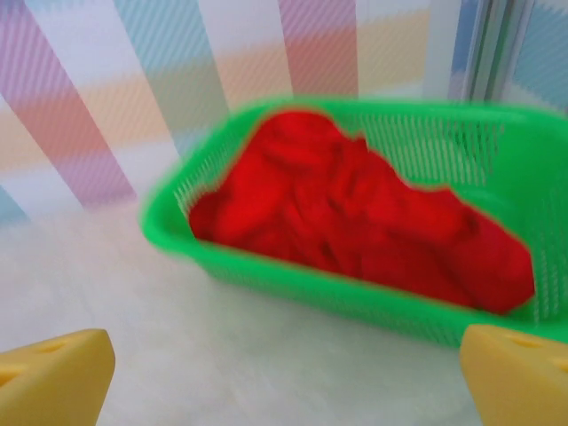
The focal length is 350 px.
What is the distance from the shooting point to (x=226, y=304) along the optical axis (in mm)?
354

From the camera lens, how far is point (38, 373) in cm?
6.8

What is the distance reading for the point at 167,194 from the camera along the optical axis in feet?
1.148

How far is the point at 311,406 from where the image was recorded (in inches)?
10.67

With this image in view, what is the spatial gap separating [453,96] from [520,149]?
172mm

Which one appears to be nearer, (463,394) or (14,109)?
(463,394)

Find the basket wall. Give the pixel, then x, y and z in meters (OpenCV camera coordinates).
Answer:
(169, 226), at (-0.107, 0.012, 0.340)

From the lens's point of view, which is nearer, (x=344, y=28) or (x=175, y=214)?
(x=175, y=214)

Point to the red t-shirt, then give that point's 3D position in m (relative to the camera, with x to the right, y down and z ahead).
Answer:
[355,214], at (0.063, 0.000, 0.292)

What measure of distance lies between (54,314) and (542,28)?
0.621 m

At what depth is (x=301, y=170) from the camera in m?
0.321

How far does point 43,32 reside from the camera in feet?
1.250

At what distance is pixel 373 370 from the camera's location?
0.282 meters

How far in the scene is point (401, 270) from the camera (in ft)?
0.878

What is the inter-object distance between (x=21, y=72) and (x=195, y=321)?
1.163ft

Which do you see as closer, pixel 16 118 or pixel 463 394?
pixel 463 394

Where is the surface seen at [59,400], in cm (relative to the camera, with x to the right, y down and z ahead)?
(-4.7, 4.0, 7.4)

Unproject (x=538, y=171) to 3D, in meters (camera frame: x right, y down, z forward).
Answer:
(0.254, -0.042, 0.339)

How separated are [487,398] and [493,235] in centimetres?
19.7
